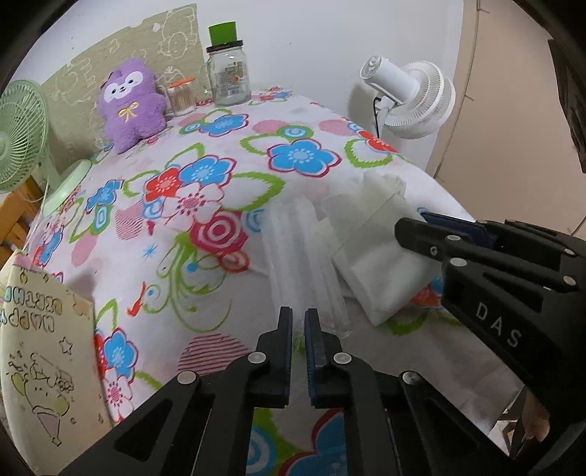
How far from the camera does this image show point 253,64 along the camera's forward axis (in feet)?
1.359

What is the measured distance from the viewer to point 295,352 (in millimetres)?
129

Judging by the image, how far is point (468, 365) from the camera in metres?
0.110

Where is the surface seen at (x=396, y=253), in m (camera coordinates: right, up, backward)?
(0.064, 0.001, -0.132)

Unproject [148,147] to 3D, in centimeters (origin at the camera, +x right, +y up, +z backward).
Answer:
(-26.0, 19.3, -30.3)

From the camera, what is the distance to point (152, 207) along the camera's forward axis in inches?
8.10

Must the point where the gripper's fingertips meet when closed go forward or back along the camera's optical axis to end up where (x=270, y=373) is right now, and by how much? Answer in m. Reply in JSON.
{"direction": "back", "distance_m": 0.058}

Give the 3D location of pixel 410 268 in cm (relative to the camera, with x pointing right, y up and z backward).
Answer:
(7.0, -0.8, -12.5)

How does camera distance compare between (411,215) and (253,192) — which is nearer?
(411,215)

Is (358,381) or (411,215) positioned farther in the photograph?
(411,215)

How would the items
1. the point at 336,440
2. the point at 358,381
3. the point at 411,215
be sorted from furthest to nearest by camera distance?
the point at 411,215 > the point at 336,440 > the point at 358,381

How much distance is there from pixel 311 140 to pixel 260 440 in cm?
30.8

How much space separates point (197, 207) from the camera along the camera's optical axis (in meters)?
0.200

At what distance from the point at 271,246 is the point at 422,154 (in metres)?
1.236

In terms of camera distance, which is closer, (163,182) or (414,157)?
(163,182)

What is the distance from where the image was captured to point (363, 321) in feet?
0.449

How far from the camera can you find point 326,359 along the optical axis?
7.7 cm

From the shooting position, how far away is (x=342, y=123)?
29.5cm

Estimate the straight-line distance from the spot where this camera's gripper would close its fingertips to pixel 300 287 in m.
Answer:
0.023

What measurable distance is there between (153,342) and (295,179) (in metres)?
0.192

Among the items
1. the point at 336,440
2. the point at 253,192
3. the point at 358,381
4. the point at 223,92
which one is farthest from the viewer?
the point at 223,92

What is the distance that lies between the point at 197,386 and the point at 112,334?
137mm

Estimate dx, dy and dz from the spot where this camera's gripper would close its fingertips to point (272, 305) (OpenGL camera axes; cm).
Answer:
(-1.5, 0.2, -1.5)

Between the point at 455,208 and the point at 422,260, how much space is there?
131 millimetres

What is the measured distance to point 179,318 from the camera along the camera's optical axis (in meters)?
0.141

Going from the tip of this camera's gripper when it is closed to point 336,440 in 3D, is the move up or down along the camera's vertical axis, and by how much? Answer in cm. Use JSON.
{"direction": "down", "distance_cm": 7.2}

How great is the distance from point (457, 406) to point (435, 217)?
131 millimetres
